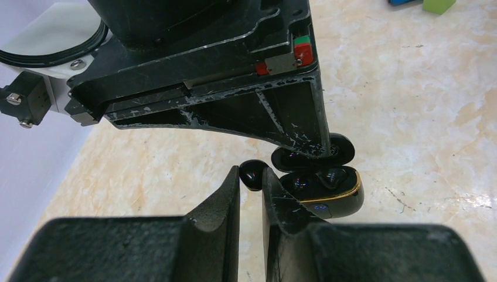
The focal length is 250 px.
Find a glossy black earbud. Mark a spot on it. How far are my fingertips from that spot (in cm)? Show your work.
Where the fingertips would meet: pixel (252, 174), depth ≈ 14.9 cm
Glossy black earbud: pixel (252, 167), depth ≈ 14.6 cm
Forward = object depth − fingertip depth = 14.6 − 14.9 = -0.3 cm
Right of the fingertips ≈ 0.0 cm
Down from the fingertips ≈ -0.4 cm
Total distance = √(forward² + right² + down²) = √((-0.3)² + 0.0² + (-0.4)²) = 0.5 cm
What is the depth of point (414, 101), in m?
0.279
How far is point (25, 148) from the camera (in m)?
0.498
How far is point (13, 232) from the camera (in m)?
0.488
